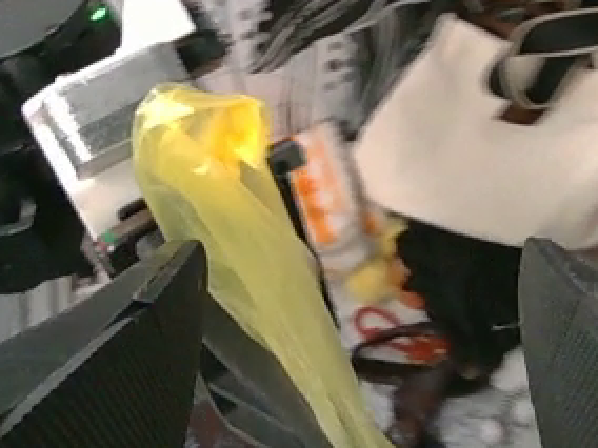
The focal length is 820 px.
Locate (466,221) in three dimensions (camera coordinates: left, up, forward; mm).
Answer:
(-156, 2, 755)

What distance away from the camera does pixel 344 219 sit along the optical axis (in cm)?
79.8

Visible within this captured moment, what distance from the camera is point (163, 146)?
20.4 centimetres

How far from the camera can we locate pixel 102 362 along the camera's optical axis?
95 millimetres

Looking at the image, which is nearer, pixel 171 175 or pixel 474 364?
pixel 171 175

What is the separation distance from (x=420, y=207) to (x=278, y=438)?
1.724ft

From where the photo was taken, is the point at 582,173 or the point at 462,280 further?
the point at 462,280

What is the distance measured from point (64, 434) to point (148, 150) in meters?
0.132

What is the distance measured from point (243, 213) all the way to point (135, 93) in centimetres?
6.9

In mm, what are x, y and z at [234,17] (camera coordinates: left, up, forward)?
(62, 201, 788)

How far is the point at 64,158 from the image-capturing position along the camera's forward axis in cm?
25.9

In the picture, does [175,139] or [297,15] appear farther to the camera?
[297,15]

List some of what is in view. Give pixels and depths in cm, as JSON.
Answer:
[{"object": "bag", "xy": [222, 205], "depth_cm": 20.2}]

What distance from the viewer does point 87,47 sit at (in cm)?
31.9

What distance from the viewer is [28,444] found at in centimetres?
7.6

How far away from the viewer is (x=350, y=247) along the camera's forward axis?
0.802 metres

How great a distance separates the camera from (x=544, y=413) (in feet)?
0.416
